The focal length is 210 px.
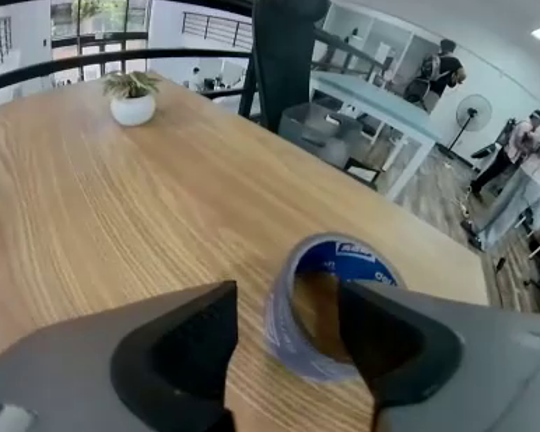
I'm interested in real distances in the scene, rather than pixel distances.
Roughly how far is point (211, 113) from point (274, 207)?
231 millimetres

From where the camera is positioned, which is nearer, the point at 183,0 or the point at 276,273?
the point at 276,273

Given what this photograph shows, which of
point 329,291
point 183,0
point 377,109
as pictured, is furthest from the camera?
point 377,109

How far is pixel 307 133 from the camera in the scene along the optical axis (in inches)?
22.75

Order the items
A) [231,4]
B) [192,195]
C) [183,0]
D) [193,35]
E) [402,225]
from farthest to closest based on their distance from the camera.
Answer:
[193,35]
[231,4]
[183,0]
[402,225]
[192,195]

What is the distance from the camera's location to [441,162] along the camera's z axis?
3.150m

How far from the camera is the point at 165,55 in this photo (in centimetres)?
53.6

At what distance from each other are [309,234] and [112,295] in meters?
0.176

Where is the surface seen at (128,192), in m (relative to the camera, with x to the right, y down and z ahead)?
(-0.141, -0.020, 0.192)

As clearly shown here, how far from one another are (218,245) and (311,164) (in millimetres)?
187

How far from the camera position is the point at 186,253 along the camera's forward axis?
17.0 centimetres

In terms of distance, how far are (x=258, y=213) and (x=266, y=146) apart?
0.451 feet

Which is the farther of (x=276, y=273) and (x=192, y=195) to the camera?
(x=192, y=195)

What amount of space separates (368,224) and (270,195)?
12.4 cm

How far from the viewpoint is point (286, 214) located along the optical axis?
22.4cm

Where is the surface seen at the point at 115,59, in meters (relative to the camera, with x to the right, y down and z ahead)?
(-0.460, -0.425, 0.438)

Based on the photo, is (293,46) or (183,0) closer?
(183,0)

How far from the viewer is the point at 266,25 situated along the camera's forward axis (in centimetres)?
43.3

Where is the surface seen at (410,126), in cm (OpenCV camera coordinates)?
(68.7, -42.5, 83.8)

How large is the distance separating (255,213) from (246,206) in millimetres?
12

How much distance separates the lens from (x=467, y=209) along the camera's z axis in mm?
2138

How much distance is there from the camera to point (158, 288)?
0.146m

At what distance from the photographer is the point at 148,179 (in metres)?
0.209
